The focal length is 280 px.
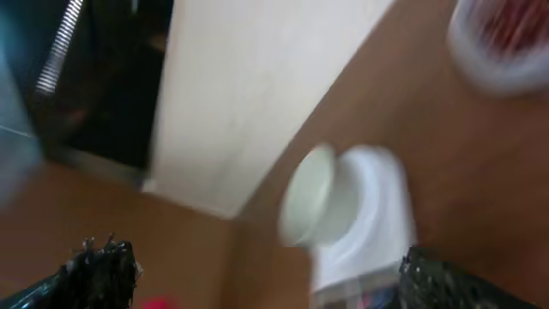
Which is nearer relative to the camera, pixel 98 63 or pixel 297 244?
pixel 297 244

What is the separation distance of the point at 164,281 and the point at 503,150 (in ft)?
3.32

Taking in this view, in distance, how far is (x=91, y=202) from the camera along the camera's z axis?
989mm

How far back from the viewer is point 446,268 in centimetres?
7.4

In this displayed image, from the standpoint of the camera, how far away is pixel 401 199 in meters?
0.28

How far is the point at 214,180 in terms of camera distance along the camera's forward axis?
1.02 meters

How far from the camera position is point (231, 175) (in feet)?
3.22

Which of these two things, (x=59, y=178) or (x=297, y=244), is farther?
(x=59, y=178)

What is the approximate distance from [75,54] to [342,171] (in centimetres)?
92.8

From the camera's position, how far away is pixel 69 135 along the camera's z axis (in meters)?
1.04

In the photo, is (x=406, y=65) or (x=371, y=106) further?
(x=371, y=106)

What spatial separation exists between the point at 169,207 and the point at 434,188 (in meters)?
1.03

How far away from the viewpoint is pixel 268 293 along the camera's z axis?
54.1cm

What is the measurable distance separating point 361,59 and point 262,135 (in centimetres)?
37.1

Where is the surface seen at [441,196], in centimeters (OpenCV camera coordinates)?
(15.3, 3.9, 25.0)

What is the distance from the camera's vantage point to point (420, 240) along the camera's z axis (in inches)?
10.02

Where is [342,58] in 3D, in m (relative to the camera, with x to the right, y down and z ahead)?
(0.155, -0.208, 0.608)

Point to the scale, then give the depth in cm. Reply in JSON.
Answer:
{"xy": [369, 215], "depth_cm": 28.4}
